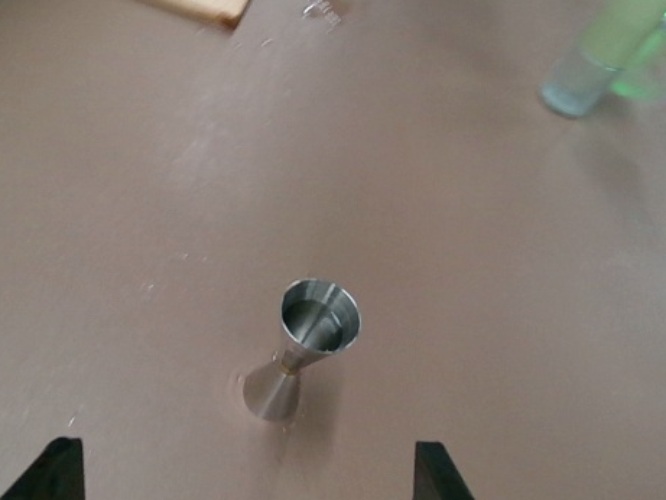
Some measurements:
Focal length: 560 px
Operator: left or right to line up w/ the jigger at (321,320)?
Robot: right
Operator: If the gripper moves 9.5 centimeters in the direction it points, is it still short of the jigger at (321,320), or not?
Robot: yep
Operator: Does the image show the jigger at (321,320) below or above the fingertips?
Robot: above
